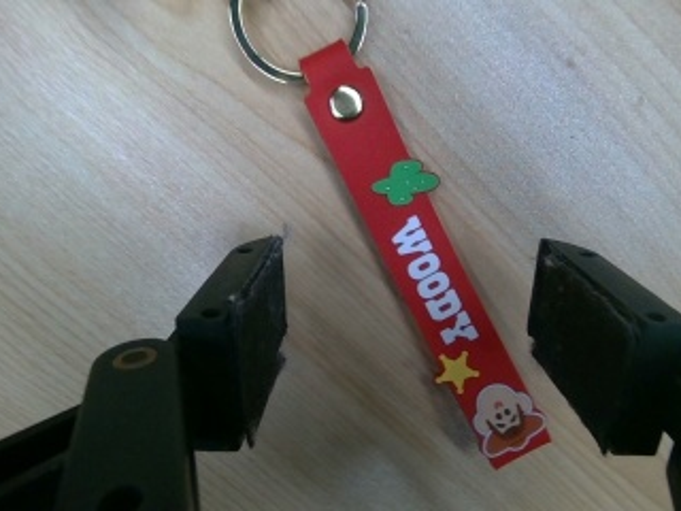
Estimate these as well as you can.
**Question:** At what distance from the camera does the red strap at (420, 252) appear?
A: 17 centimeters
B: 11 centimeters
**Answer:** B

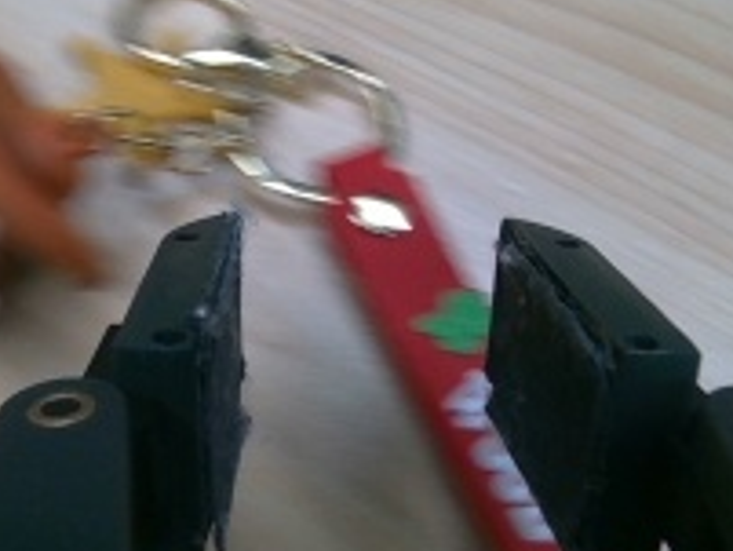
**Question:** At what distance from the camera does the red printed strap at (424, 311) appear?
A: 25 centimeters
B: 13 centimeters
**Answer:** B

